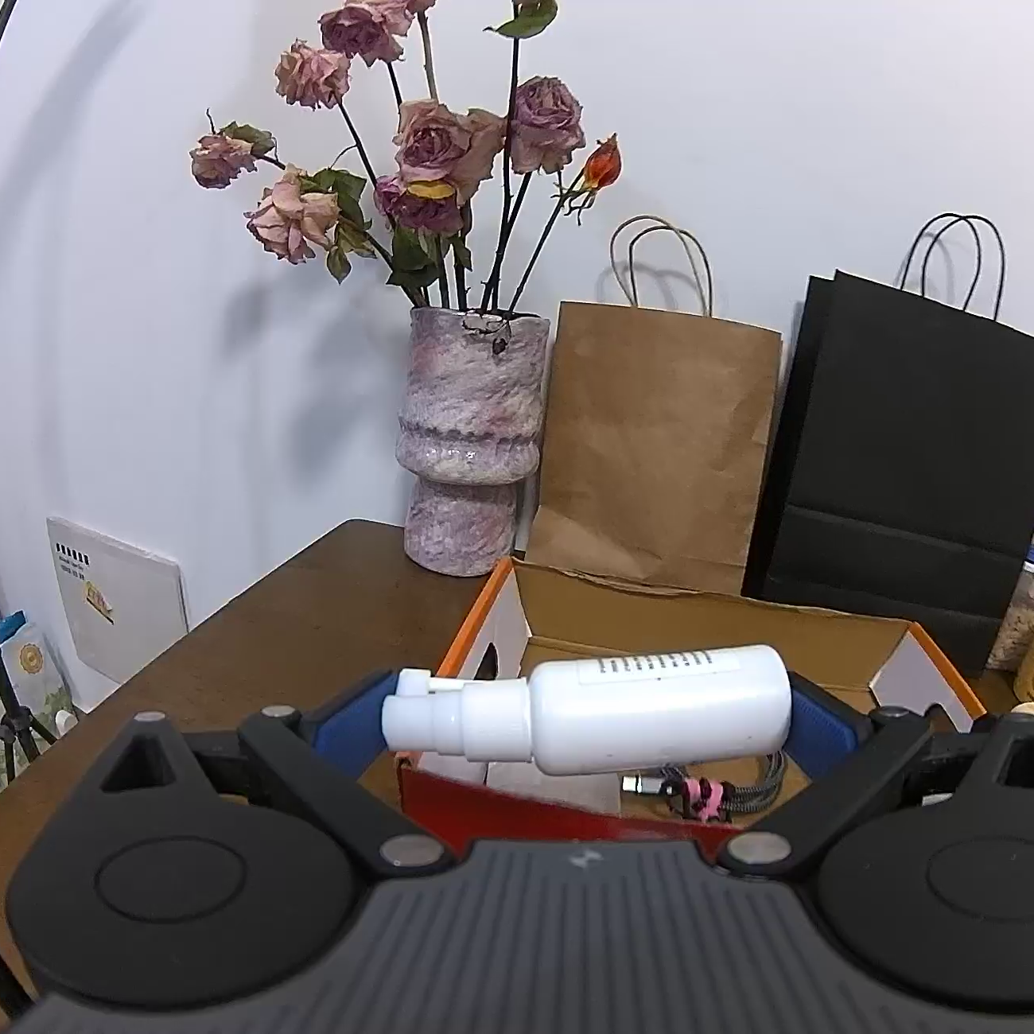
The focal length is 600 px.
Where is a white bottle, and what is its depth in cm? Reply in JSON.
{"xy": [592, 710], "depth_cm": 12.4}
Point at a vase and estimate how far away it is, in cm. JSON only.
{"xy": [472, 446], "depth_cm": 48.2}
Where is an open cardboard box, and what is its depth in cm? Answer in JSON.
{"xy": [894, 637], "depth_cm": 42.1}
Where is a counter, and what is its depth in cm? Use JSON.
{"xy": [289, 605], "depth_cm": 43.9}
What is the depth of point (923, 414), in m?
0.426
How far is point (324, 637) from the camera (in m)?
0.410
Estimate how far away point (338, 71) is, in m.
0.352
